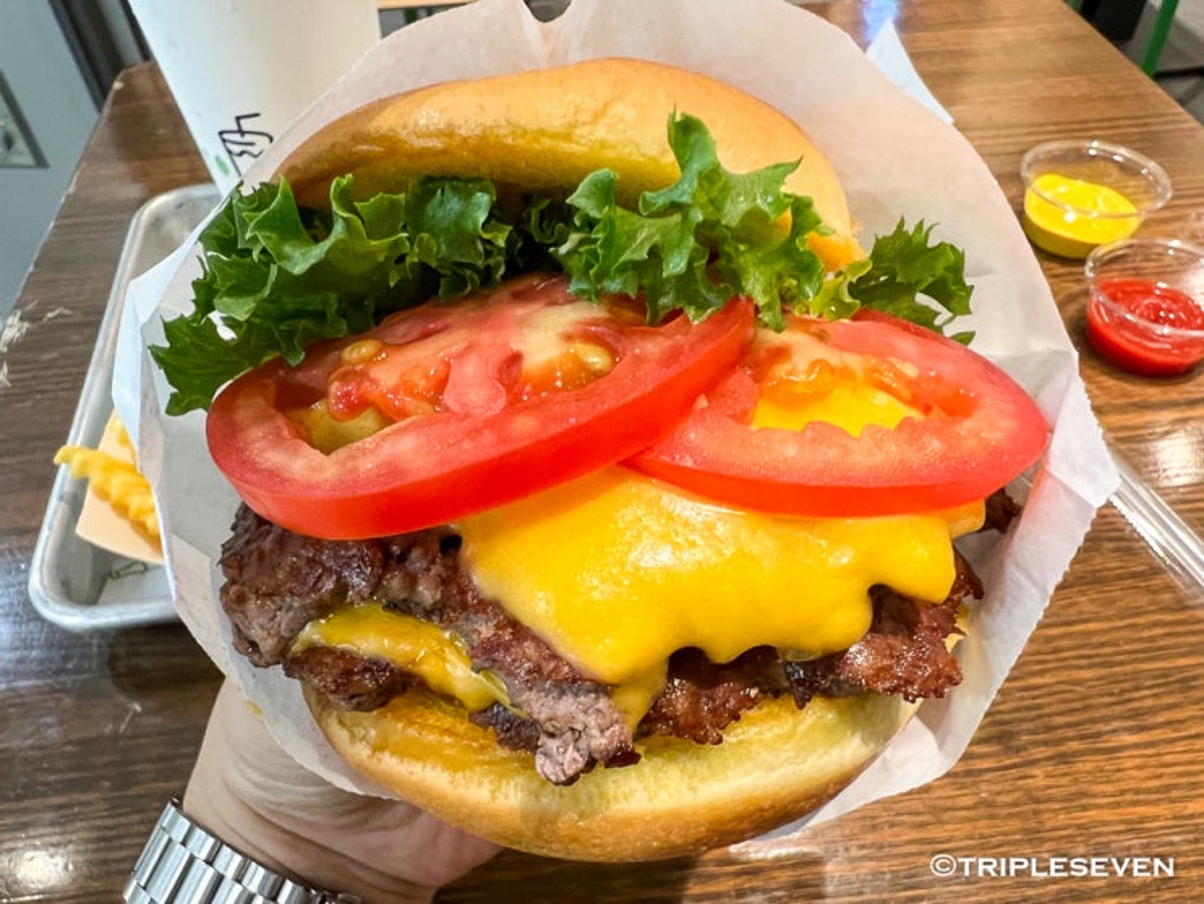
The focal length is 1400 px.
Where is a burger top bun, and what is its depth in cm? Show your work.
Pixel: (566, 136)
Endpoints: (318, 132), (828, 161)
Size in pixels = √((828 - 318)² + (161 - 132)²) = 511 px
Actual size ≈ 7.7 cm
Depth = focal length × actual size / size in pixels = 1400 × 7.7 / 511 = 21.1 cm
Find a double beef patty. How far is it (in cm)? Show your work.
Pixel: (532, 669)
Endpoints: (227, 611), (953, 682)
Size in pixels = √((953 - 227)² + (682 - 611)²) = 729 px
Actual size ≈ 11.0 cm
Depth = focal length × actual size / size in pixels = 1400 × 11.0 / 729 = 21.1 cm
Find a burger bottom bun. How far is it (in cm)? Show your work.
Pixel: (627, 796)
Endpoints: (360, 771), (895, 733)
Size in pixels = √((895 - 360)² + (771 - 733)²) = 536 px
Actual size ≈ 8.2 cm
Depth = focal length × actual size / size in pixels = 1400 × 8.2 / 536 = 21.4 cm
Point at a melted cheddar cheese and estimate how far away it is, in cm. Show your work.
Pixel: (695, 574)
Endpoints: (472, 569), (953, 574)
Size in pixels = √((953 - 472)² + (574 - 569)²) = 481 px
Actual size ≈ 6.9 cm
Depth = focal length × actual size / size in pixels = 1400 × 6.9 / 481 = 20.1 cm
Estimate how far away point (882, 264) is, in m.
0.232
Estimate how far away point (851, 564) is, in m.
0.201
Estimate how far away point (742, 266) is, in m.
0.206
